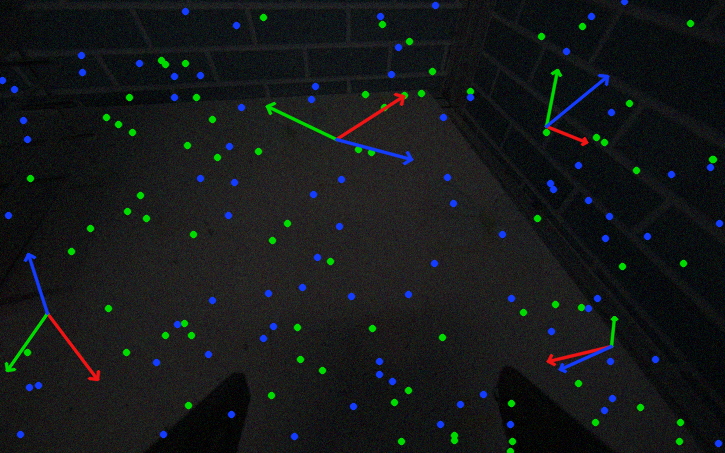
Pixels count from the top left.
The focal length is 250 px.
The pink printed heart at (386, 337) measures 37 mm across.
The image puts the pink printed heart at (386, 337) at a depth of 168 mm.
